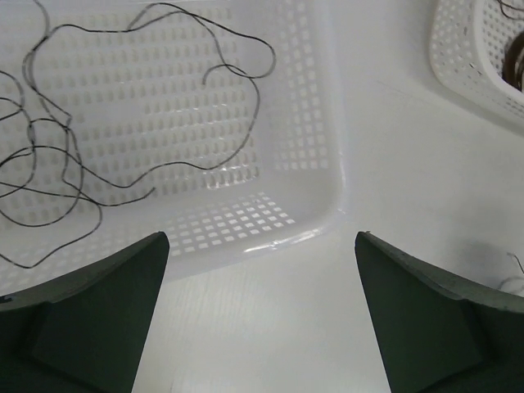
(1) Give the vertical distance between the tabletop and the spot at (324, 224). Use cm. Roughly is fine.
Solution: 10 cm
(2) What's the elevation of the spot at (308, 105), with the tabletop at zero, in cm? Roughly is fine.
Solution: 8 cm
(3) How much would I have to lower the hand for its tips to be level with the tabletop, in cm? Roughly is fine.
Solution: 19 cm
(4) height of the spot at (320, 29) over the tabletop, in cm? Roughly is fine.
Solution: 10 cm
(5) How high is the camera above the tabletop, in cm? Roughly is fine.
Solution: 33 cm
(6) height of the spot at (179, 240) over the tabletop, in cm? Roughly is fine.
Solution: 7 cm
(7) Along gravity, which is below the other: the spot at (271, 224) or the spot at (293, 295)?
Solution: the spot at (293, 295)
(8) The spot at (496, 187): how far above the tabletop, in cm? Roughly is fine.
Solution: 0 cm
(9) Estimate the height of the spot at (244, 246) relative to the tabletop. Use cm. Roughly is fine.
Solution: 10 cm
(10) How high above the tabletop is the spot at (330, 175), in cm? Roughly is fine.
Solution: 9 cm
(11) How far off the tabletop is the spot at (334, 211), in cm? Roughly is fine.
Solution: 10 cm
